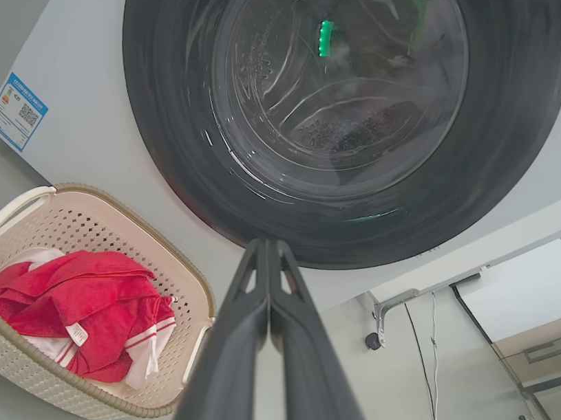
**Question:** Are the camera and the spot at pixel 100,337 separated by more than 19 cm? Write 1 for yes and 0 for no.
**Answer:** 1

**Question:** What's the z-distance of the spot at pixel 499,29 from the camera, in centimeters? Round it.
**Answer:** 30

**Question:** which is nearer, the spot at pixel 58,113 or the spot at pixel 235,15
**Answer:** spot at pixel 235,15

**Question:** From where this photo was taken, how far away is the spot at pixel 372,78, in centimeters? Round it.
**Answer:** 39

